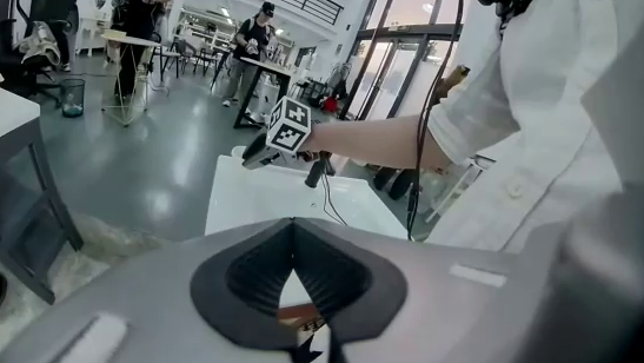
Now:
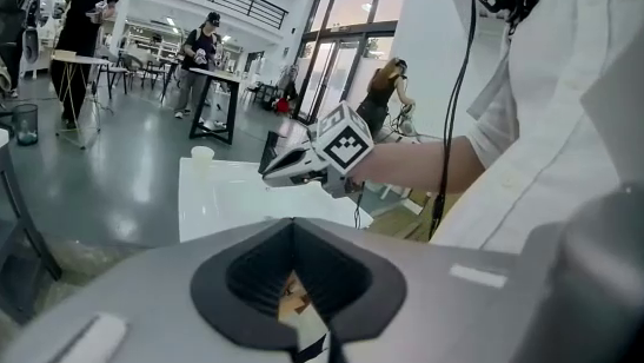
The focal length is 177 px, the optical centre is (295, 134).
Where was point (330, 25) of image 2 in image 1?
[388, 23]
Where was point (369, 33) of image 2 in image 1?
[430, 35]
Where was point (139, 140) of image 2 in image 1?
[186, 124]
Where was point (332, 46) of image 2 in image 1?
[389, 46]
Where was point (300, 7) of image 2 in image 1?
[357, 3]
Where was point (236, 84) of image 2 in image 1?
[286, 77]
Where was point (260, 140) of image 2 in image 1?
hidden
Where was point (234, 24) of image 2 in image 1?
[288, 17]
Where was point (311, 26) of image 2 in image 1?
[367, 24]
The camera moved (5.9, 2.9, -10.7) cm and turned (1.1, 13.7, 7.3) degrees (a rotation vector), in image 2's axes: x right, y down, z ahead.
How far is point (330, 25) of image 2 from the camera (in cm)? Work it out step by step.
Same point in image 1: (388, 23)
Lens distortion: too large to triangulate
Depth by eye ≈ 433.9 cm
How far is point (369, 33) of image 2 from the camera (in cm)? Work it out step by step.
Same point in image 1: (430, 35)
Lens distortion: too large to triangulate
Depth by eye ≈ 329.8 cm
